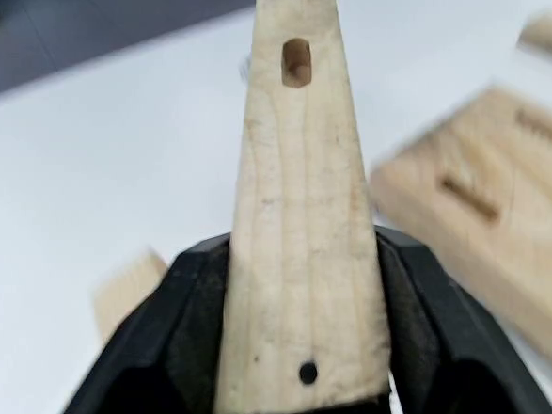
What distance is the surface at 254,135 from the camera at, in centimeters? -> roughly 10.2 cm
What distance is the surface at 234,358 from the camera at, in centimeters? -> roughly 6.7 cm
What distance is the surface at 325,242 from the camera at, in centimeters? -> roughly 7.8 cm
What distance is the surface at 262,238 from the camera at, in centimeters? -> roughly 8.2 cm
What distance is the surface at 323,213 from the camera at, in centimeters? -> roughly 8.3 cm
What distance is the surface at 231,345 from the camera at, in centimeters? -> roughly 6.9 cm
